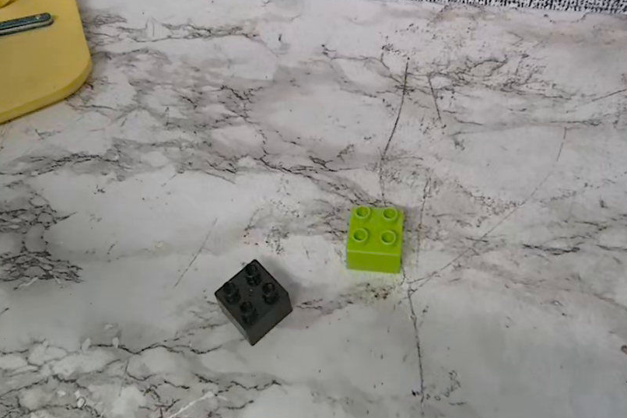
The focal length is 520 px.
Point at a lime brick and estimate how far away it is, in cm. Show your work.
Pixel: (375, 226)
Edges: (372, 271), (376, 207)
Span in the image = sqrt((376 - 372)**2 + (271 - 207)**2) = 64 px
Real span ~ 3.6 cm
Depth = focal length * real span / span in the image = 520 * 3.6 / 64 = 29.2 cm
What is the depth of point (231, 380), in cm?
29.4
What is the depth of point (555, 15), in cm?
42.7
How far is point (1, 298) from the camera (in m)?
0.350
